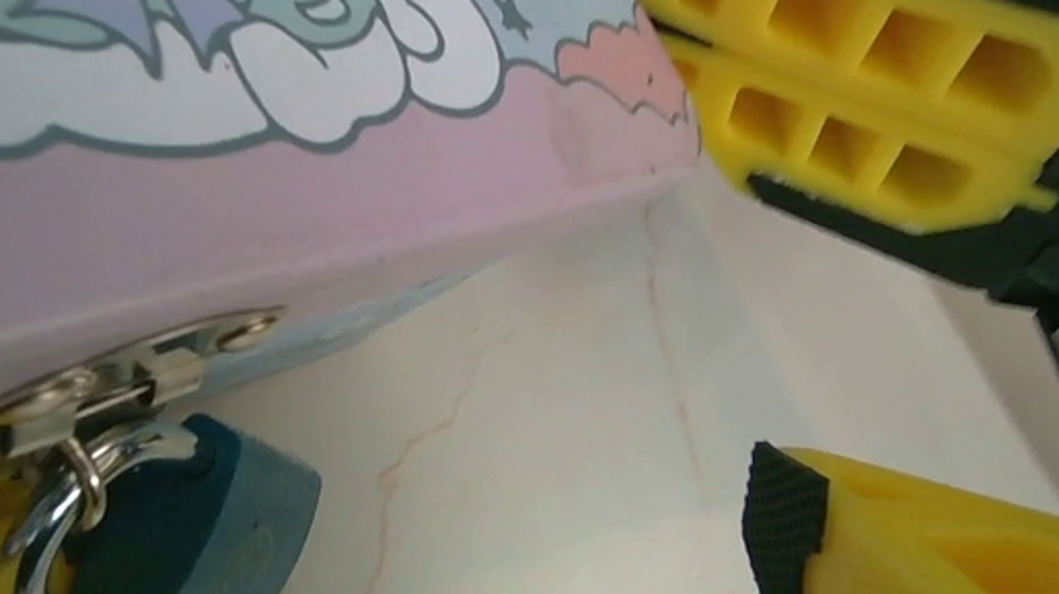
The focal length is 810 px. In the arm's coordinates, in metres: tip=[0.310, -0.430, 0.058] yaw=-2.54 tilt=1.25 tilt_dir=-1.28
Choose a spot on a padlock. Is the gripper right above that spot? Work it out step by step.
Padlock: pixel (188, 549)
Spot straight below the gripper: (245, 564)
Error right in the picture ≈ -0.026 m
Error up in the picture ≈ -0.009 m
Picture right, in the arm's axes = (cos(yaw), sin(yaw)) = (cos(-2.54), sin(-2.54)) = (-0.824, -0.566)
Picture up, in the arm's axes = (-sin(yaw), cos(yaw)) = (0.566, -0.824)
Move = error right · picture right + error up · picture up = -0.026 · (-0.824, -0.566) + (-0.009) · (0.566, -0.824) = (0.016, 0.022) m
Target = tip + move = (0.310, -0.430) + (0.016, 0.022) = (0.326, -0.408) m
Length of the move = √(0.016² + 0.022²) = 0.027 m
Lined up (within 0.02 m)? 0.027 ≥ 0.02, so no
